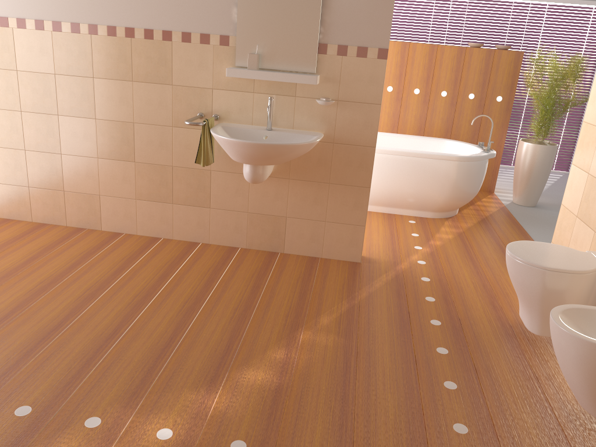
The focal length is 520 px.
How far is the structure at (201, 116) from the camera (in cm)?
319.6
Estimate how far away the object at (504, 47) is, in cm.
526.3
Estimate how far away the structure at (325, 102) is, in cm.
318.1
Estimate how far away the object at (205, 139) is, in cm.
322.9
